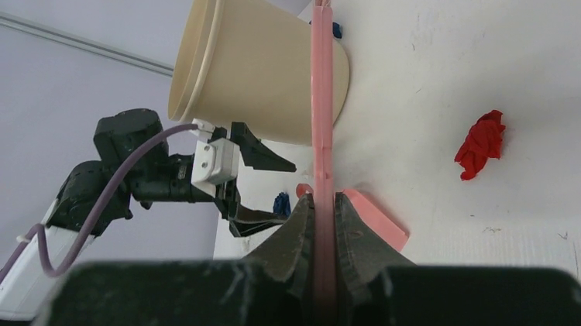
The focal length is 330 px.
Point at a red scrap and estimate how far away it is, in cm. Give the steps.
Location: (479, 144)
Edge pixels: (465, 180), (501, 112)
Span in the image = sqrt((501 - 465)^2 + (180 - 112)^2) = 77 px
Real span ≈ 7.5 cm
Distance = focal length * real span / span in the image = 330 * 7.5 / 77 = 32.1 cm
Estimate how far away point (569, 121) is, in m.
0.28
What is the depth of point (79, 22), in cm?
91.4
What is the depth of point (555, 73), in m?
0.29
